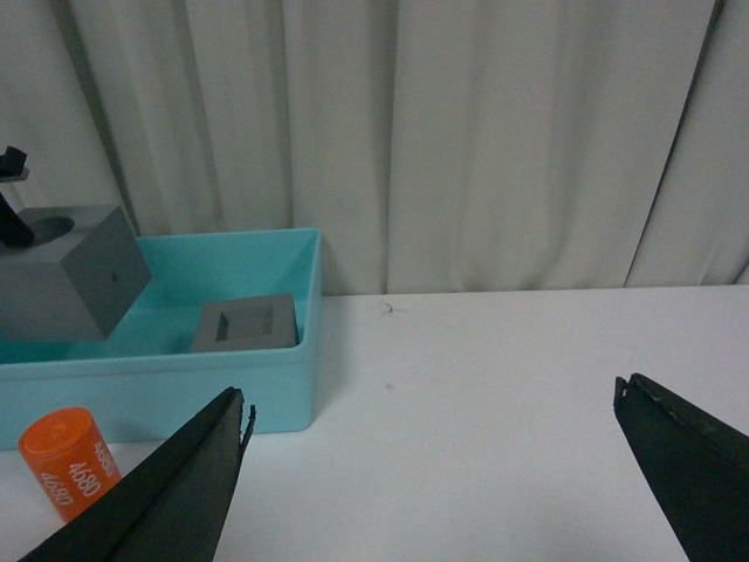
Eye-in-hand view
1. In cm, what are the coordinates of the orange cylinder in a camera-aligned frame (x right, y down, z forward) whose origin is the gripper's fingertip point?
(-22.1, 8.8, 21.5)
